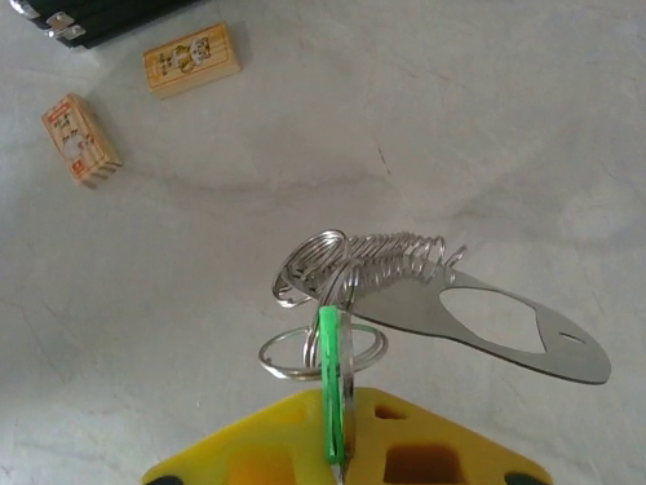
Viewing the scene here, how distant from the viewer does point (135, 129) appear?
339 millimetres

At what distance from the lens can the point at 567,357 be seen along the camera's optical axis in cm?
26.1

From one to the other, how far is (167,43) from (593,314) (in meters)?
0.300

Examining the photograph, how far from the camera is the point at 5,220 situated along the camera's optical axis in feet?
1.164

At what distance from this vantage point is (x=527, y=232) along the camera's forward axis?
27.3 cm

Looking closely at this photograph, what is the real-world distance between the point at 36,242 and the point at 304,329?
0.649 feet

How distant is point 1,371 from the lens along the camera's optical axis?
340 mm

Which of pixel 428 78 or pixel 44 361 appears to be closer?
pixel 428 78

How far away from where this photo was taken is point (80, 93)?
35.3cm

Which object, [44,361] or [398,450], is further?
[44,361]

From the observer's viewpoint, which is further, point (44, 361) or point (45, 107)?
point (45, 107)

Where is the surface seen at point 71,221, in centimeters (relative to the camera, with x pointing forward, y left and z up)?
(34.2, 16.9, 1.4)

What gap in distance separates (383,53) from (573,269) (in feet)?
0.544

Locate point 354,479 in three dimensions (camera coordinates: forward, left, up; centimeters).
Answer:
(6.4, -0.4, -2.9)

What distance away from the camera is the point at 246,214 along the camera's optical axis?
0.313 meters

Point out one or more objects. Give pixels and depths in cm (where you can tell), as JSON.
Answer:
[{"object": "thin green-edged key", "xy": [331, 370]}, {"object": "flat silver tag", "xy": [507, 331], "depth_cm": 27.0}]

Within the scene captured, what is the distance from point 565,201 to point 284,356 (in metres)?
0.179

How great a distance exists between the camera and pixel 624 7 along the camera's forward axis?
276 mm
